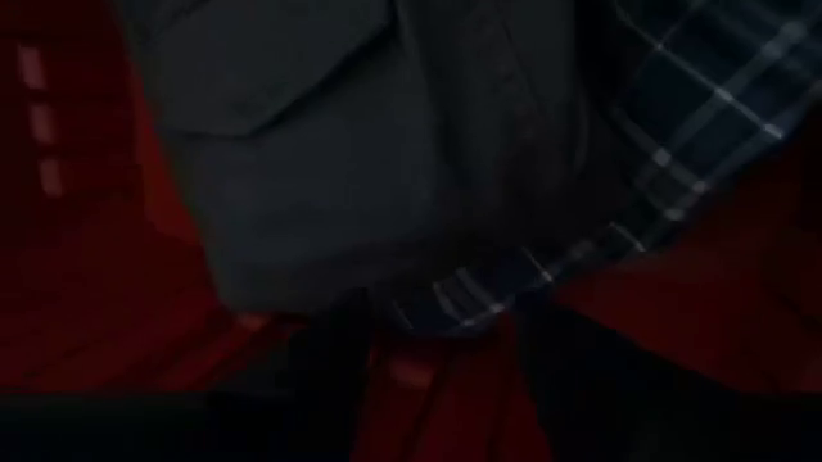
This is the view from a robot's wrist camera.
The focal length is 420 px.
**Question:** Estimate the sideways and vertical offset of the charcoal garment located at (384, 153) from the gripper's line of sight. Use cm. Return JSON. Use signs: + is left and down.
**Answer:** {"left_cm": 1.9, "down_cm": -3.6}

